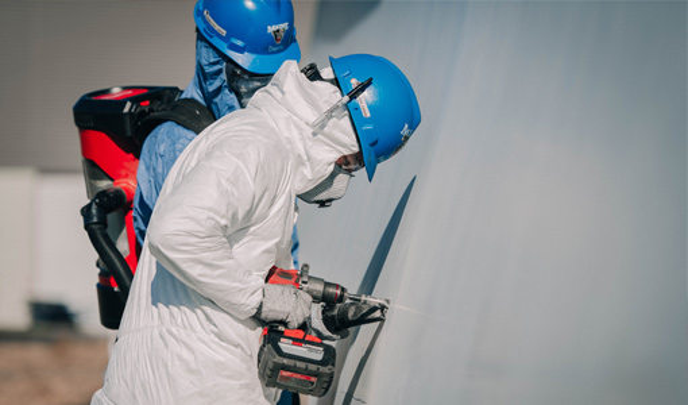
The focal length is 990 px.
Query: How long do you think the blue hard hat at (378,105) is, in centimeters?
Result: approximately 25.9 centimeters
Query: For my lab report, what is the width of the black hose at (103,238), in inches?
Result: approximately 2.1 inches
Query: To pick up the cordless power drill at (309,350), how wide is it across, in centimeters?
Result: approximately 23.2 centimeters
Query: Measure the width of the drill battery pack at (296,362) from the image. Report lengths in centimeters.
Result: approximately 14.0 centimeters
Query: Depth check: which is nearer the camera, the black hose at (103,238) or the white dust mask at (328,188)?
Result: the white dust mask
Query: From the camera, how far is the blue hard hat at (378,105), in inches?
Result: approximately 96.2 inches
